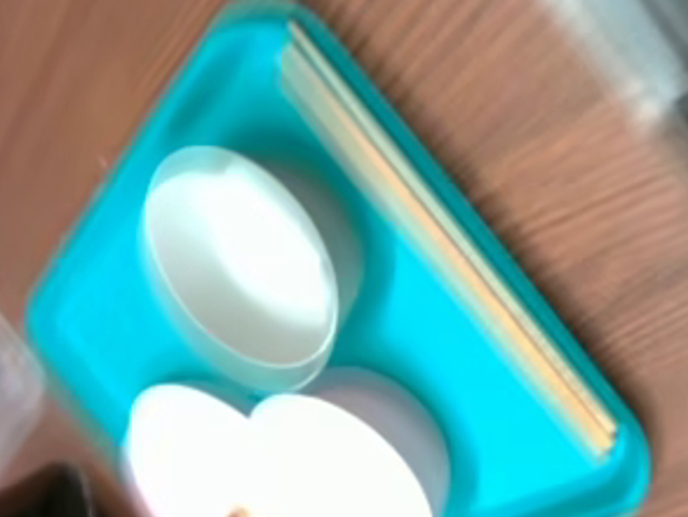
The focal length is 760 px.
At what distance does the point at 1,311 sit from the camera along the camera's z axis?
2.181 ft

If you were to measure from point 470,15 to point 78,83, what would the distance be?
0.870 ft

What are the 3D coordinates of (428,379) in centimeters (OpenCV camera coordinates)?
(4.6, 6.4, 40.5)

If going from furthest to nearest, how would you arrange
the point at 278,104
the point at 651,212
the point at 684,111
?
the point at 278,104 > the point at 651,212 > the point at 684,111

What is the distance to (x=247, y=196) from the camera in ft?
1.326

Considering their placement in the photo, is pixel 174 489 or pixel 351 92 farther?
pixel 174 489

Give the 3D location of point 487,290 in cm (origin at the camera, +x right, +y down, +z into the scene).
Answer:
(6.7, 1.4, 34.8)

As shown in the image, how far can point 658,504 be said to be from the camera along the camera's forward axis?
0.356 metres

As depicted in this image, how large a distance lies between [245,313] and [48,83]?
196mm

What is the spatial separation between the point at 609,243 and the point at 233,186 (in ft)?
0.634

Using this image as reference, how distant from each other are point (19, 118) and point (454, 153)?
0.321m

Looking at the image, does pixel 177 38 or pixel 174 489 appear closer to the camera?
pixel 177 38

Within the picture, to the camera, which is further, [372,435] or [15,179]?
[15,179]

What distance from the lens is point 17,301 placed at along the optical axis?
2.101 ft

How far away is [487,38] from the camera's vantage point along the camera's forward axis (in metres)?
0.298

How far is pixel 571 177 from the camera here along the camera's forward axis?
0.997 feet

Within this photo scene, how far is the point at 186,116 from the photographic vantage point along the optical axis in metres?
0.417

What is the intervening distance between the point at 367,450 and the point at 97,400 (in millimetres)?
296

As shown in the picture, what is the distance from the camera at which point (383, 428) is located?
1.321 ft

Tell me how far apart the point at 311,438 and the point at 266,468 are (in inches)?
3.90

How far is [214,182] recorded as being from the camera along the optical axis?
0.396 meters

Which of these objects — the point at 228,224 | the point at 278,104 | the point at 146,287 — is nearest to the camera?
the point at 278,104

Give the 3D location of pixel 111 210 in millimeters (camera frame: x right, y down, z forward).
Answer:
(-144, -31, 496)
